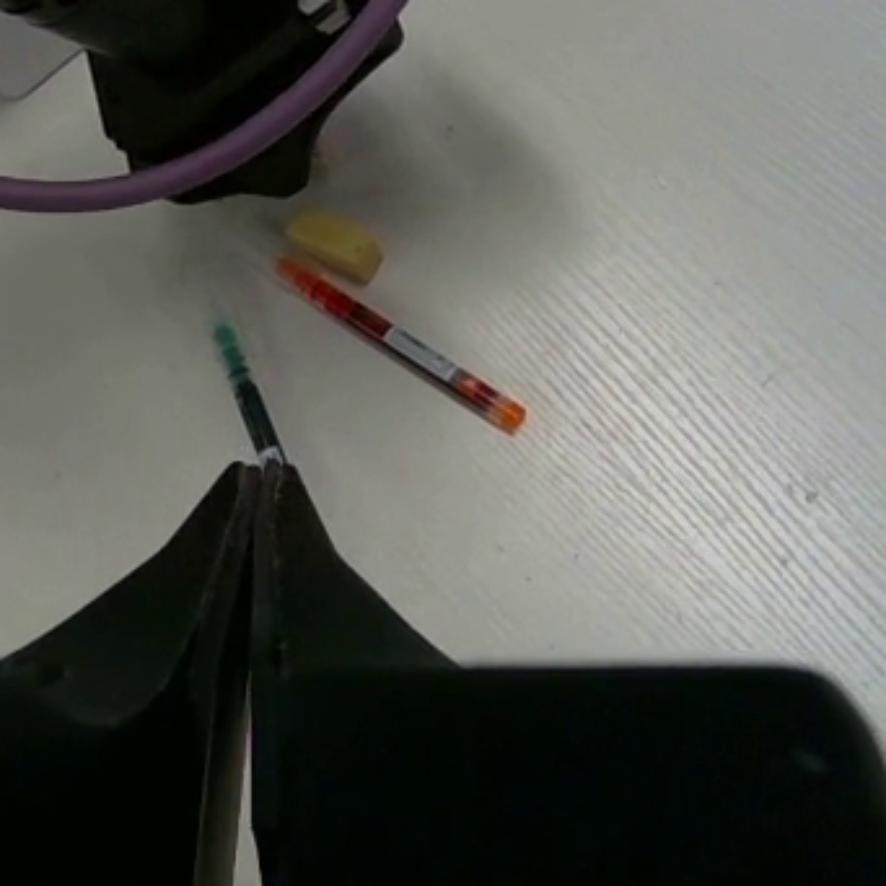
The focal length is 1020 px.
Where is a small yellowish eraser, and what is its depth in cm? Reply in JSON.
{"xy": [343, 244], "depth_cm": 37.6}
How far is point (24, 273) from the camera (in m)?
0.438
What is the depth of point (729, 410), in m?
0.342
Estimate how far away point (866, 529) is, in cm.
32.1
